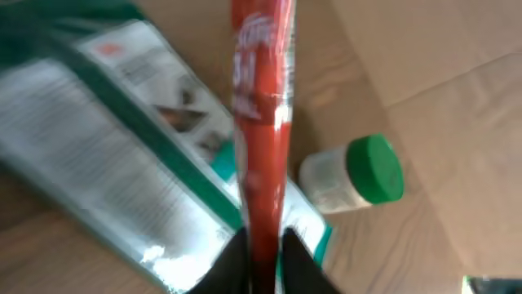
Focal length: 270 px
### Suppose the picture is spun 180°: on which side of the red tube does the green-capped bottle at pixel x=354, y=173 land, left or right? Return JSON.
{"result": "left"}

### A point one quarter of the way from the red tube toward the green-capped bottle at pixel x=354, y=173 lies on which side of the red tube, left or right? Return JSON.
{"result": "right"}

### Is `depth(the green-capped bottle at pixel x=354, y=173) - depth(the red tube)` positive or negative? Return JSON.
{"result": "positive"}

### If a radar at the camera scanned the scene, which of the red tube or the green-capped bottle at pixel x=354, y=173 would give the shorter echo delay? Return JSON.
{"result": "the red tube"}

